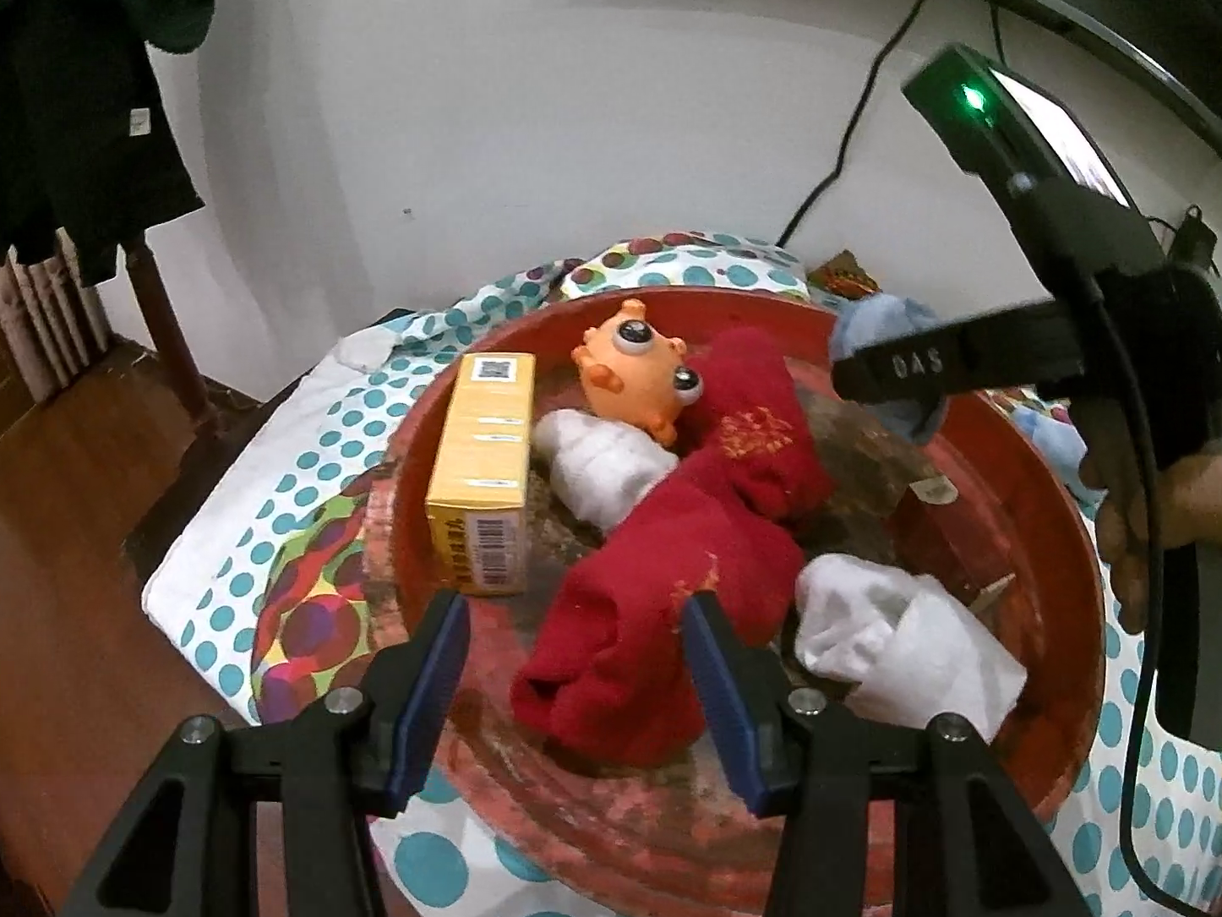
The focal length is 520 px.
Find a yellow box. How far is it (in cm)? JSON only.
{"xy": [477, 492], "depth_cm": 15.9}
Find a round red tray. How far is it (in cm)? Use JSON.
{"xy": [664, 847], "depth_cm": 12.2}
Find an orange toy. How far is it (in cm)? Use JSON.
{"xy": [635, 378], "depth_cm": 20.9}
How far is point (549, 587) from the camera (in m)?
0.194
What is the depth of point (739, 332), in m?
0.243
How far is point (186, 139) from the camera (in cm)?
66.5
